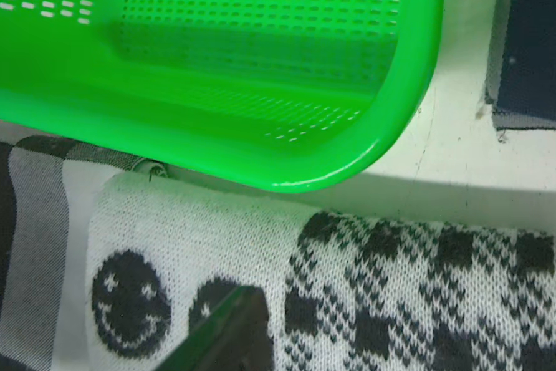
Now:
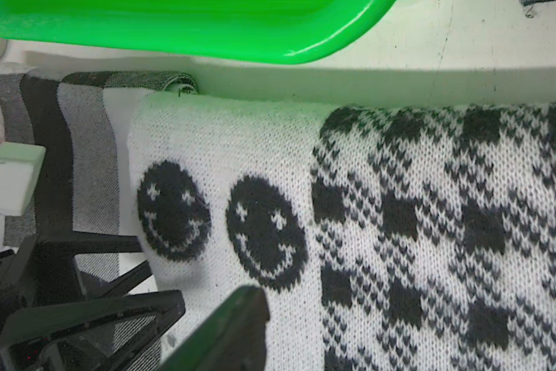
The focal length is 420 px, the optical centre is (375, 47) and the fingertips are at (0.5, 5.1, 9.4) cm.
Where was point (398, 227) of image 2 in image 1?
[370, 345]
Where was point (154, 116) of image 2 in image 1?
[121, 202]
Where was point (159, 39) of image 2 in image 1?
[142, 144]
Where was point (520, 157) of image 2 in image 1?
[490, 285]
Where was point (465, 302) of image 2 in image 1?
out of view
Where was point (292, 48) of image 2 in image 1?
[285, 180]
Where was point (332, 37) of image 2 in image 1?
[326, 176]
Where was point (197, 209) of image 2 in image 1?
[157, 305]
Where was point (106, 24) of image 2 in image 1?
[84, 116]
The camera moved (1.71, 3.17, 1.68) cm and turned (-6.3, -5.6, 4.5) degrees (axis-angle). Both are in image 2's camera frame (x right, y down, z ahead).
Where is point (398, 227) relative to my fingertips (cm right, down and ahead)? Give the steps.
Match in image 1: (370, 345)
Lens distortion: small, but non-square pixels can throw off triangulation
Depth: about 20.8 cm
Right of the camera: about 1.1 cm
Down from the camera: about 8.3 cm
From the fingertips = (right, down, depth) - fingertips = (1.1, 8.3, 20.8) - (0.5, 5.1, 9.4) = (0.6, 3.2, 11.4) cm
Would closing now pinch that exact spot? no
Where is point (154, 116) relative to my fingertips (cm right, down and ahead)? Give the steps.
Match in image 1: (121, 202)
Lens distortion: small, but non-square pixels can throw off triangulation
Depth: about 29.2 cm
Right of the camera: about -15.4 cm
Down from the camera: about 4.5 cm
From the fingertips = (right, down, depth) - fingertips = (-15.4, 4.5, 29.2) - (0.5, 5.1, 9.4) = (-15.9, -0.6, 19.8) cm
Would closing now pinch that exact spot? no
